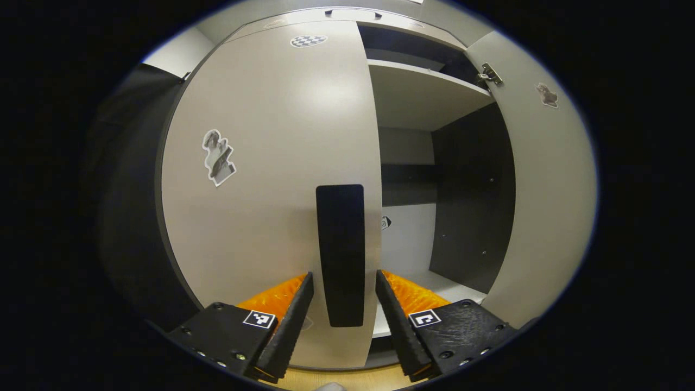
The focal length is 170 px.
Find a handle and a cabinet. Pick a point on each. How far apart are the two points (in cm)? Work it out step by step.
Handle: at (341, 255), depth ≈ 12.7 cm
Cabinet: at (412, 97), depth ≈ 24.7 cm
Gap across the image ≈ 28.4 cm
Depth gap = 24.7 − 12.7 = 12.0 cm
Distance = √(gap across the image² + depth gap²) = √(28.4² + 12.0²) = 30.8 cm
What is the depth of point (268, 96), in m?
0.137
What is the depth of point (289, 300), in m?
0.094
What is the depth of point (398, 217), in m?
0.463
